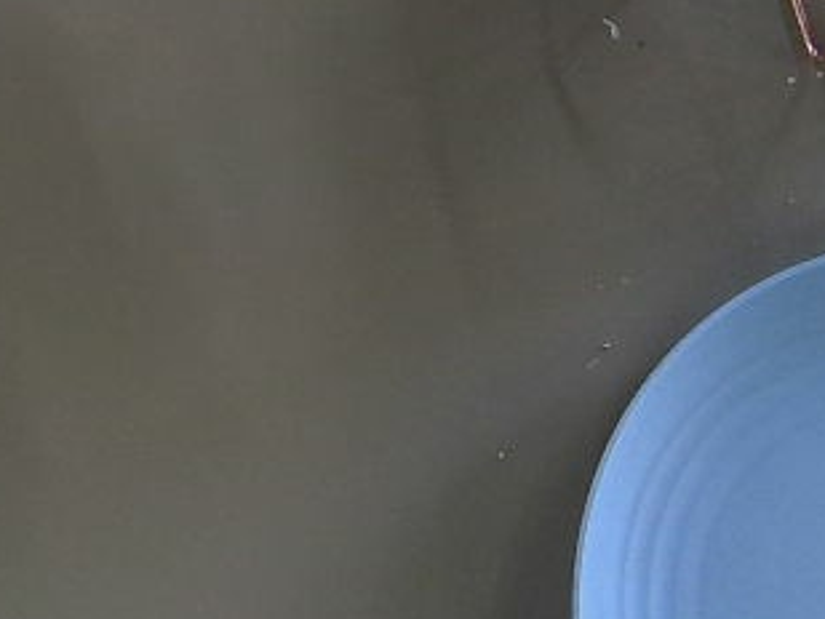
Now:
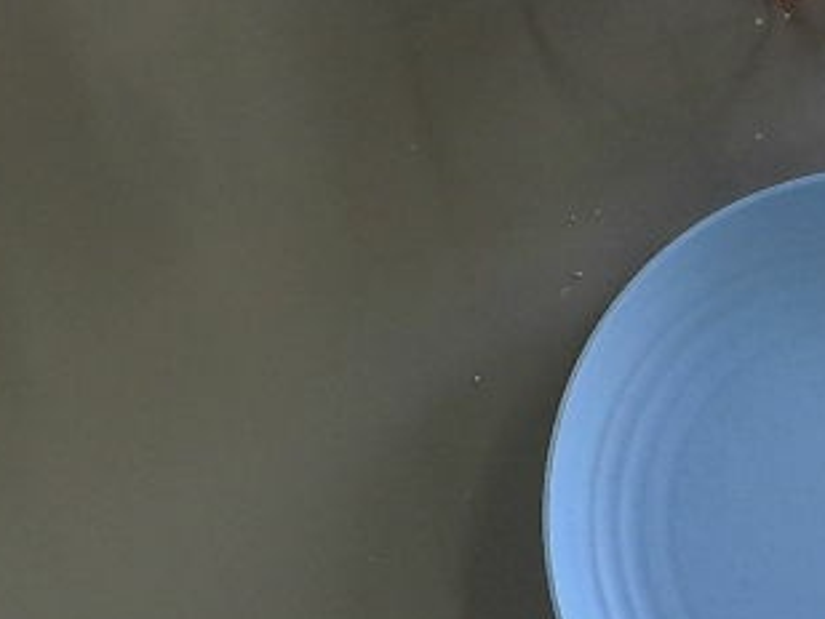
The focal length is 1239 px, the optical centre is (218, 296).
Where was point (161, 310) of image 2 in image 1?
[174, 385]
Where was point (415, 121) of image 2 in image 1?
[435, 185]
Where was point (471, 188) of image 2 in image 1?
[494, 255]
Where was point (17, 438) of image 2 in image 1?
[26, 519]
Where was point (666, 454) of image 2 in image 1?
[697, 535]
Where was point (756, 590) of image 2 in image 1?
out of view
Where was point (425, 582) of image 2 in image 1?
out of view
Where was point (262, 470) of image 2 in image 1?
[280, 552]
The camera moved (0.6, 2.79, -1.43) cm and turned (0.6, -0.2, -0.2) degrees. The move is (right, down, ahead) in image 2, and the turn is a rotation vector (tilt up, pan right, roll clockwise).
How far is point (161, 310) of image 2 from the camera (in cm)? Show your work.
In image 1: (174, 385)
Lens distortion: small
With the camera's turn undone = (174, 385) rotated by (-0.6, 0.2, 0.2) degrees = (178, 398)
Disparity in y = 398 - 310 = 88 px
Pixels from centre = 398 - 296 = 102 px
Depth = (focal length * move down - pixels from centre * move ahead) / disparity = (1239 * 2.79 - 102 * (-1.43)) / 88 = (3456.81 - (-145.86)) / 88 = 3602.67 / 88 = 40.9 cm
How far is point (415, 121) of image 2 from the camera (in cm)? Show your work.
In image 1: (435, 185)
Lens distortion: small
With the camera's turn undone = (435, 185) rotated by (-0.6, 0.2, 0.2) degrees = (440, 199)
Disparity in y = 199 - 121 = 78 px
Pixels from centre = 199 - 296 = -97 px
Depth = (focal length * move down - pixels from centre * move ahead) / disparity = (1239 * 2.79 - (-97) * (-1.43)) / 78 = (3456.81 - 138.71) / 78 = 3318.1 / 78 = 42.5 cm
